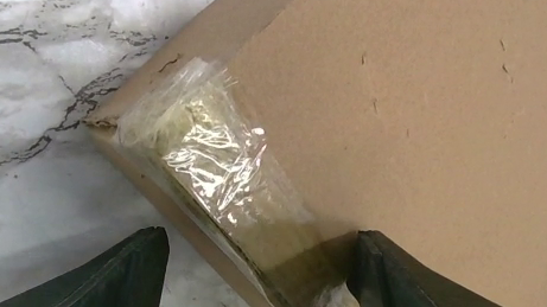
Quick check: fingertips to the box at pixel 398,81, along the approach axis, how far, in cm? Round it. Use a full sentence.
The along-axis distance from the fingertips to the box at pixel 398,81 works out to 4 centimeters.
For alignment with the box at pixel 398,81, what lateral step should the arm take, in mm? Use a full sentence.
In the left-right direction, the box at pixel 398,81 is displaced from the claw by 44 millimeters to the right.
